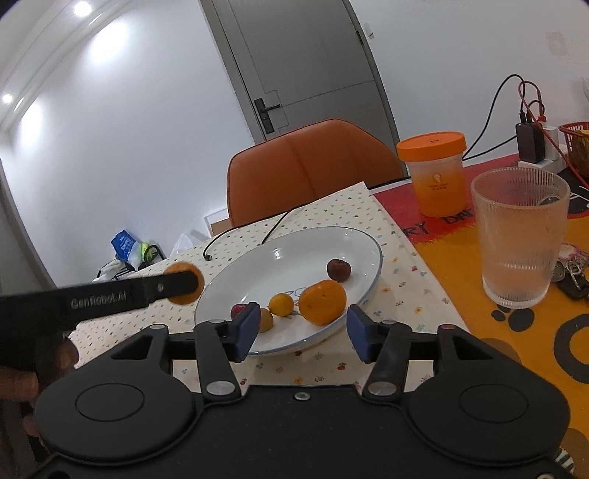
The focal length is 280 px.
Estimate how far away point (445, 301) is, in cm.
21.9
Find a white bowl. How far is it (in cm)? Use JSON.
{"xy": [293, 261], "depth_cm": 36.1}
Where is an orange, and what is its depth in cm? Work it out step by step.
Location: (322, 303)
Edge pixels: (301, 314), (345, 292)
Size in the image = √((345 - 301)² + (314 - 292)²) = 49 px
Real size ≈ 4.5 cm
Depth = focal length · real size / size in the image = 280 · 4.5 / 49 = 25.7 cm
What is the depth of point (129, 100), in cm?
148.8
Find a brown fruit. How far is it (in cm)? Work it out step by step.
Location: (338, 270)
Edge pixels: (327, 265), (350, 275)
Size in the image = √((350 - 327)² + (275 - 265)²) = 25 px
Real size ≈ 2.7 cm
Depth = focal length · real size / size in the image = 280 · 2.7 / 25 = 30.2 cm
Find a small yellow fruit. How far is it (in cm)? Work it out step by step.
Location: (281, 305)
Edge pixels: (271, 299), (292, 310)
Size in the image = √((292 - 271)² + (310 - 299)²) = 24 px
Real size ≈ 2.5 cm
Depth = focal length · real size / size in the image = 280 · 2.5 / 24 = 29.2 cm
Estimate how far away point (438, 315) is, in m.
0.210
